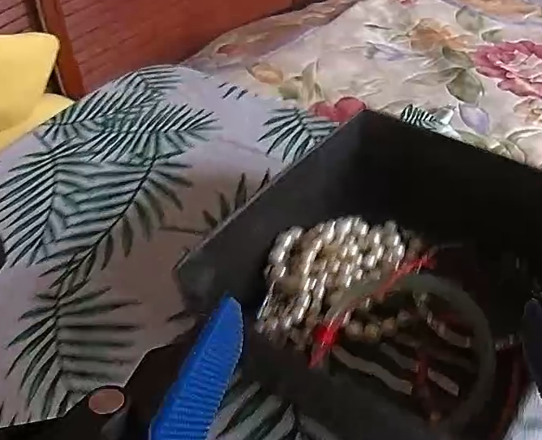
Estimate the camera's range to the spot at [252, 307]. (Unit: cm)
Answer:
Approximately 22.6 centimeters.
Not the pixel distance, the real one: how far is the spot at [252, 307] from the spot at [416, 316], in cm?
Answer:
Straight line: 7.3 centimeters.
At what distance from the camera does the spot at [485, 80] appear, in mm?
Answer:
Approximately 859 millimeters.
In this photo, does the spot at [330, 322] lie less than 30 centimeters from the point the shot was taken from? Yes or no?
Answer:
yes
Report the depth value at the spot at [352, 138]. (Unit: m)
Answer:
Maybe 0.237 meters.
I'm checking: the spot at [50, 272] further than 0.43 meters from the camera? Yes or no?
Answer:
no
